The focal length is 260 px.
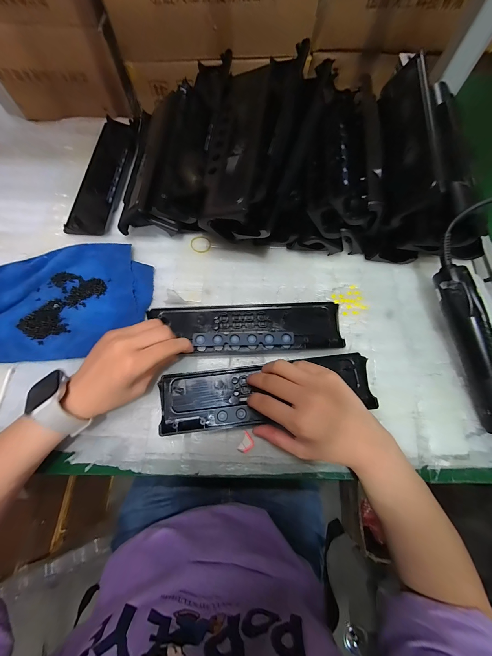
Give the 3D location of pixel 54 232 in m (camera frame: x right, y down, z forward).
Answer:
(-0.289, -0.144, 0.398)

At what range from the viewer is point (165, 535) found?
1.180ft

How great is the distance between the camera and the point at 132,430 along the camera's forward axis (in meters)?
0.304

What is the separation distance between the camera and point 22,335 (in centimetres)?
33.9

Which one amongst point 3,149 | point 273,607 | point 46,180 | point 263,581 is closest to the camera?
point 273,607

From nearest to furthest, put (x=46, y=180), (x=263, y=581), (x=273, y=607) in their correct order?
(x=273, y=607), (x=263, y=581), (x=46, y=180)

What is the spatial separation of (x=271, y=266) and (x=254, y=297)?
0.058m

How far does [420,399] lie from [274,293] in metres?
0.223

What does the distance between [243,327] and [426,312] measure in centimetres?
25.0

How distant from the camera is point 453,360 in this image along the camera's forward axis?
0.328 meters

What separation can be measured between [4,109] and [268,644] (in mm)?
807

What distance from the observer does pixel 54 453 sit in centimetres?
29.8

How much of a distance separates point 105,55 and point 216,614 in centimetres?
139.1

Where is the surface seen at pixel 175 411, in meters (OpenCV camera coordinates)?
(-0.082, 0.097, 0.306)

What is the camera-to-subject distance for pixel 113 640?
20.6 centimetres

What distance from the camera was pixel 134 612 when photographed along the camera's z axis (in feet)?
0.759

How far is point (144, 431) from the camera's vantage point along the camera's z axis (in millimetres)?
305

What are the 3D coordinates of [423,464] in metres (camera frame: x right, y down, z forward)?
(0.202, 0.155, 0.299)

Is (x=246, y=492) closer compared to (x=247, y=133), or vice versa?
(x=247, y=133)

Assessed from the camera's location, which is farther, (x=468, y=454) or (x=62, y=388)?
(x=468, y=454)

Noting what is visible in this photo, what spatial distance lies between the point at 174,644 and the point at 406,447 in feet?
0.935

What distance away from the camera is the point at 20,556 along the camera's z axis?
58.2 cm

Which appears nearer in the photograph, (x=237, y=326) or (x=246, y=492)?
(x=237, y=326)
